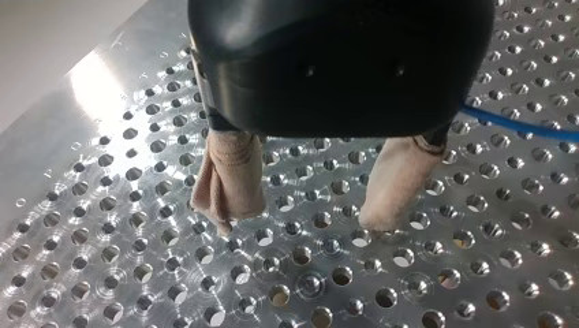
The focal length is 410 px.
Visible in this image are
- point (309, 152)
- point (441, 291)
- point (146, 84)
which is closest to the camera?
point (441, 291)

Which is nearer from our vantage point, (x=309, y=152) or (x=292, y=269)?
(x=292, y=269)

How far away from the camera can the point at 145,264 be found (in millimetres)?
192

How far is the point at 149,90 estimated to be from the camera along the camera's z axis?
9.93 inches

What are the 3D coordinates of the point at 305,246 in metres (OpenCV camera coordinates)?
(0.005, 0.032, 0.190)

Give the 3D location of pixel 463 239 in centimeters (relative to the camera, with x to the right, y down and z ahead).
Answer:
(7.5, 2.8, 18.5)

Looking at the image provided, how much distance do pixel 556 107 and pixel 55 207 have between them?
10.47 inches

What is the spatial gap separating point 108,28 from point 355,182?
209 mm

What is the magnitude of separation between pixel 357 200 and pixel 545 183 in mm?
89

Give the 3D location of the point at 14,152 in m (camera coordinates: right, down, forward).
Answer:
(-0.158, -0.014, 0.234)

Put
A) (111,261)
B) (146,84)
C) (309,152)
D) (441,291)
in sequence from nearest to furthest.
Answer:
1. (441,291)
2. (111,261)
3. (309,152)
4. (146,84)

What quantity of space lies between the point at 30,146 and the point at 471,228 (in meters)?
0.237

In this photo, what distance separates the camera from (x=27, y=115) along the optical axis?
0.249 m

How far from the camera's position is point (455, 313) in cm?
16.9

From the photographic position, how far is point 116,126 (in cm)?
23.9

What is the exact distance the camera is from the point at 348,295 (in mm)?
176

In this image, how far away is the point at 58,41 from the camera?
0.286 metres

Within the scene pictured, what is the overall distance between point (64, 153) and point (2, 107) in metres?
0.066

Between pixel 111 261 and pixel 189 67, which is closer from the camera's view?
pixel 111 261

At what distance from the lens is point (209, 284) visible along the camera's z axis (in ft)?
0.607

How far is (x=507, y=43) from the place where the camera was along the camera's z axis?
0.248 meters

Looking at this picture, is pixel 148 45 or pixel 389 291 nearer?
pixel 389 291

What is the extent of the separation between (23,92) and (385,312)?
0.252 meters
